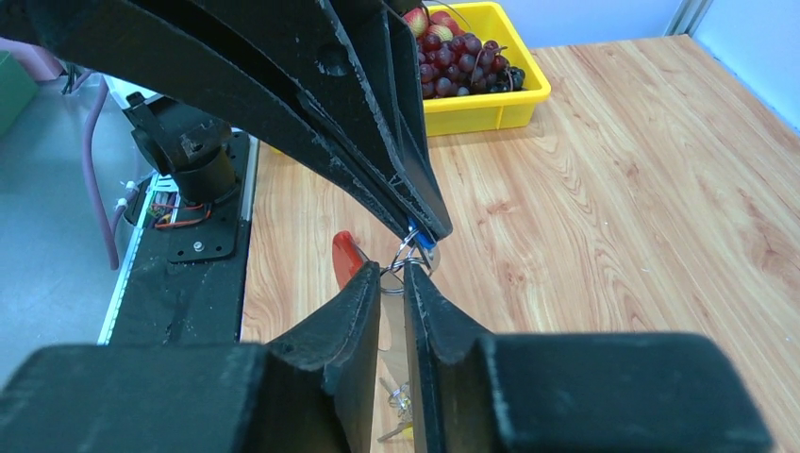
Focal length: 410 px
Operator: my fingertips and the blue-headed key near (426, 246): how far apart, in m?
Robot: 0.020
